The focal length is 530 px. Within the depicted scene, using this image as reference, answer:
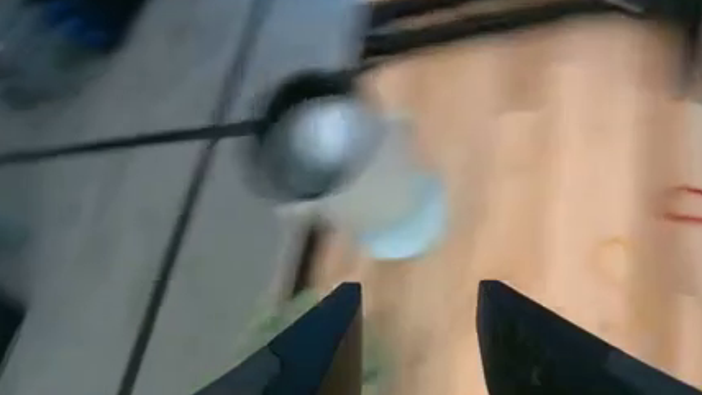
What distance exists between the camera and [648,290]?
1.306 ft

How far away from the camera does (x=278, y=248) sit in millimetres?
1793

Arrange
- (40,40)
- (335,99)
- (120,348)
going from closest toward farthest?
(335,99)
(120,348)
(40,40)

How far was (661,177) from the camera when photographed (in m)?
0.429

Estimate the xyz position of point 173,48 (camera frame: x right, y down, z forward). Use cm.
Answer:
(-91.7, -77.2, 281.5)

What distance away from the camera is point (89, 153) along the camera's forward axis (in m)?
2.781

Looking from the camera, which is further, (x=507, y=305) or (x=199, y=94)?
(x=199, y=94)

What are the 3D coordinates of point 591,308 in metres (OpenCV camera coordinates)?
(0.193, 0.090, 0.414)

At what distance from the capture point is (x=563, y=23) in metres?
0.550

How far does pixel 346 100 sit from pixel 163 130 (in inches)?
89.81

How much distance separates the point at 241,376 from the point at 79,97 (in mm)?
3493

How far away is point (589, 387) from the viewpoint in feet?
0.203

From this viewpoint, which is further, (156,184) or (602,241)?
(156,184)

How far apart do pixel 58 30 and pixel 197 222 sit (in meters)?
1.813

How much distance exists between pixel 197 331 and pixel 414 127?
146.2 centimetres

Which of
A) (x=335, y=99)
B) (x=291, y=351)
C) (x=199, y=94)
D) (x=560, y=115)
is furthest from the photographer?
(x=199, y=94)

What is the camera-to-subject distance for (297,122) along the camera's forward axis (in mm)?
422

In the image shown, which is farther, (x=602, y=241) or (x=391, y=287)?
(x=391, y=287)

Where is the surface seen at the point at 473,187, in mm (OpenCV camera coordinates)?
(122, -10, 523)

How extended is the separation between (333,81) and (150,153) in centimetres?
225.9

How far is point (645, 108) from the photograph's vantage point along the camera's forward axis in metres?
0.462

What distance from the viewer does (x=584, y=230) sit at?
17.53 inches

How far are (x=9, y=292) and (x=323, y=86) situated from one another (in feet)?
9.045
